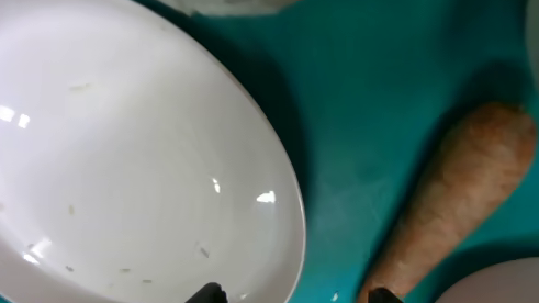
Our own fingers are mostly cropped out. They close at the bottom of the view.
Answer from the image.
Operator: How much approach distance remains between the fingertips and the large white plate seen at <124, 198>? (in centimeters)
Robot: ~7.7 cm
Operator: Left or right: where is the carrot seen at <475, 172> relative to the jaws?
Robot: Right
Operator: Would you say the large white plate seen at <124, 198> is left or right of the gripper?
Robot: Left
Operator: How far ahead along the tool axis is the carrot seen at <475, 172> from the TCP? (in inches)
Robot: ~1.5 in
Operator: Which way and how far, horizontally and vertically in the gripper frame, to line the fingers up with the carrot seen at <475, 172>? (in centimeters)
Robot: Right 6.1 cm / up 2.0 cm
